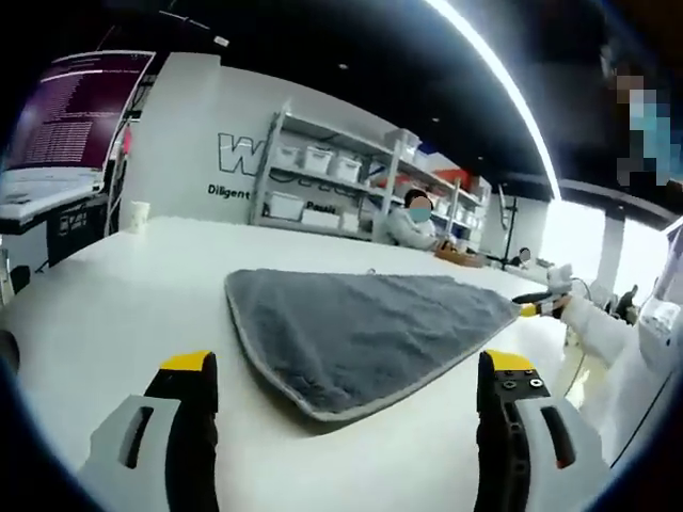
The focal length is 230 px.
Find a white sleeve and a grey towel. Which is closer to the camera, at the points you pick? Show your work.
White sleeve: at (399, 228), depth ≈ 180.6 cm
Grey towel: at (347, 344), depth ≈ 23.0 cm
Comparison: 23.0 < 180.6
Closer: grey towel
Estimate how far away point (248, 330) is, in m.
0.206
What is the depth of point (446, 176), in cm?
432.4
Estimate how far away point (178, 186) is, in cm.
198.2
